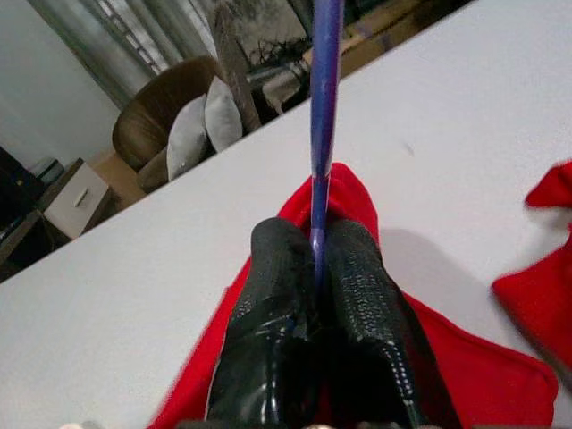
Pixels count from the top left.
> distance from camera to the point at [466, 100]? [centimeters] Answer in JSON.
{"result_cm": 36.7}
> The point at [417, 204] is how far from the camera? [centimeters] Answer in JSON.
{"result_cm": 29.5}
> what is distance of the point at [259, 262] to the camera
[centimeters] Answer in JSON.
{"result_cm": 7.4}
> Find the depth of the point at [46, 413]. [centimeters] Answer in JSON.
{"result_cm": 32.3}
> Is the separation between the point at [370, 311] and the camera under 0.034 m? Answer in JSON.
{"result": false}
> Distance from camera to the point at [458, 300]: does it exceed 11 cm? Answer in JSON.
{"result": true}
